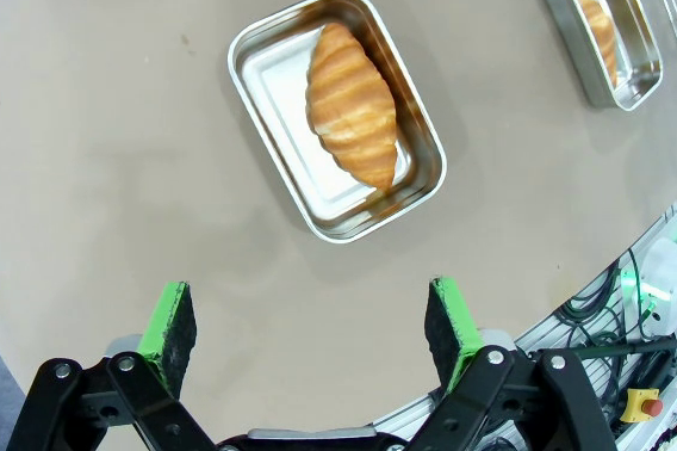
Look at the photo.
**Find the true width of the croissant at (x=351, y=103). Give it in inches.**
2.7 inches

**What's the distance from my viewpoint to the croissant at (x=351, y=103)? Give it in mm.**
339 millimeters

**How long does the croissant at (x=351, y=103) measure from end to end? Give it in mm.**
126 millimeters

